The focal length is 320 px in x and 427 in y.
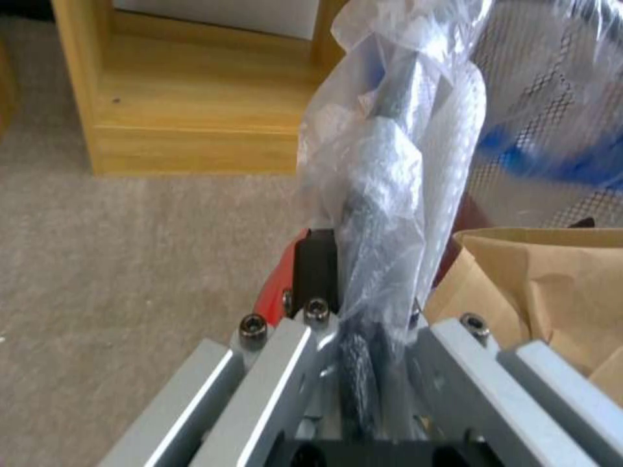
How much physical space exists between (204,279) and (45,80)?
1.848 ft

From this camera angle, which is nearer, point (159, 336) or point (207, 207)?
point (159, 336)

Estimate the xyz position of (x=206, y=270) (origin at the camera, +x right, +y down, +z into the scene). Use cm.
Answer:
(-18.8, 5.1, 57.0)

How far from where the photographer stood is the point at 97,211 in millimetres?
581

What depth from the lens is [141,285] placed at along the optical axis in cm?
52.9

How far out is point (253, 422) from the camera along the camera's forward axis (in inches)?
2.57

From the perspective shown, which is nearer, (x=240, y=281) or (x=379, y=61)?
(x=379, y=61)

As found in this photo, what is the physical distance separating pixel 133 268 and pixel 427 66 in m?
0.552

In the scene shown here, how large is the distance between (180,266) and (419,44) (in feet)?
1.727

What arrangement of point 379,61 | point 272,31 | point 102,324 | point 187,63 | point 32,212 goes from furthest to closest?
point 272,31 > point 187,63 > point 32,212 > point 102,324 > point 379,61

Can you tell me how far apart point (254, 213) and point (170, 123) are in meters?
0.205

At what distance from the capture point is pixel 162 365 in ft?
1.543

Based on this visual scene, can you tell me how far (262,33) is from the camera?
1.020 metres

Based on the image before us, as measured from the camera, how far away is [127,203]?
0.607 m

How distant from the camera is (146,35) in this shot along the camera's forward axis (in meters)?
0.775

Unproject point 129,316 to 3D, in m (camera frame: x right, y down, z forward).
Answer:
(-0.285, 0.099, 0.497)

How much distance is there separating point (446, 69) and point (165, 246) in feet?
1.825

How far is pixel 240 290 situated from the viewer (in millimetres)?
565

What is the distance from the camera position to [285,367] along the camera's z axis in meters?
0.078

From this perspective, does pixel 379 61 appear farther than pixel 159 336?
No

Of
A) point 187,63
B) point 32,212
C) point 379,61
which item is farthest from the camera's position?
point 187,63

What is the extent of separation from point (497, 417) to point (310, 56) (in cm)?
95.4

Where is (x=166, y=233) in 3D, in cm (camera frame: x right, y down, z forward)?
(-27.0, 0.1, 59.2)
